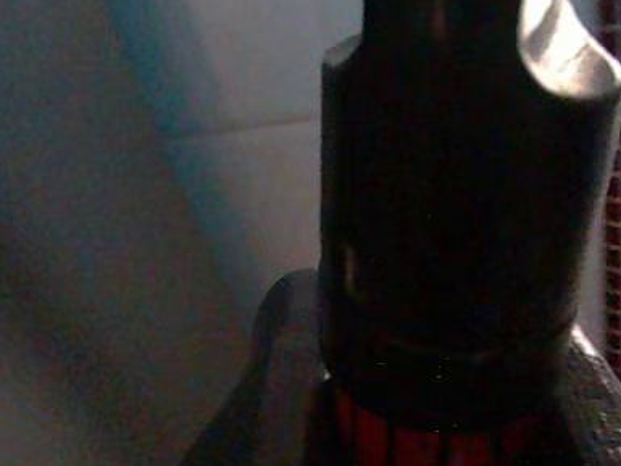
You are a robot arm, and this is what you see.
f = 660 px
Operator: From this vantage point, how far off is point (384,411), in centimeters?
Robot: ~6.1cm
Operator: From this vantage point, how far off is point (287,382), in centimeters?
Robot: ~6.7cm
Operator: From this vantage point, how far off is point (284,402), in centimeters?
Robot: ~6.4cm
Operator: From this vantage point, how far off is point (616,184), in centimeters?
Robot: ~42.2cm
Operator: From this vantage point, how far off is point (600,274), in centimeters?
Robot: ~46.9cm
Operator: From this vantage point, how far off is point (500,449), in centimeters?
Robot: ~6.2cm
